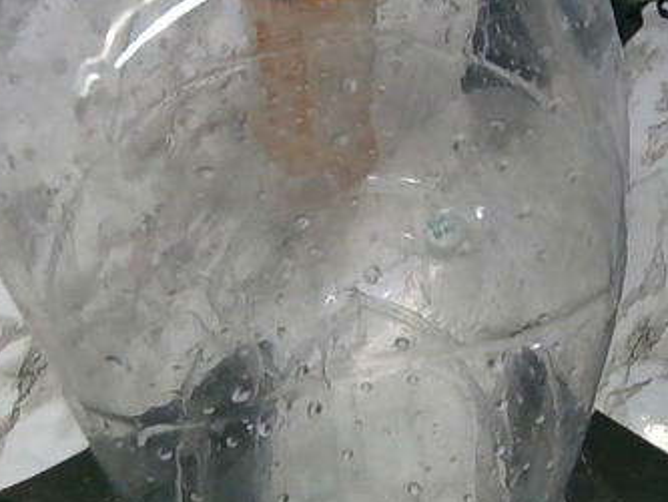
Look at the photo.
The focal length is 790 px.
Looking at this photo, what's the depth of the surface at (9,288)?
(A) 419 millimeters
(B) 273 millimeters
(A) 419 millimeters

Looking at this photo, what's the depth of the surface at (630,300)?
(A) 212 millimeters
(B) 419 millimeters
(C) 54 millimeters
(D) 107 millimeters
(B) 419 millimeters

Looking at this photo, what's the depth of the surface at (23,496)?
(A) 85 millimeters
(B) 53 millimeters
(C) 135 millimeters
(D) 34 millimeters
(A) 85 millimeters

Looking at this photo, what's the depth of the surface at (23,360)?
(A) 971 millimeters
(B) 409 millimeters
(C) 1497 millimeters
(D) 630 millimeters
(B) 409 millimeters

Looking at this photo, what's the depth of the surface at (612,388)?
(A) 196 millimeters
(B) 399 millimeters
(B) 399 millimeters

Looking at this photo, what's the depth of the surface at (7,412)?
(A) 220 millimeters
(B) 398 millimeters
(B) 398 millimeters

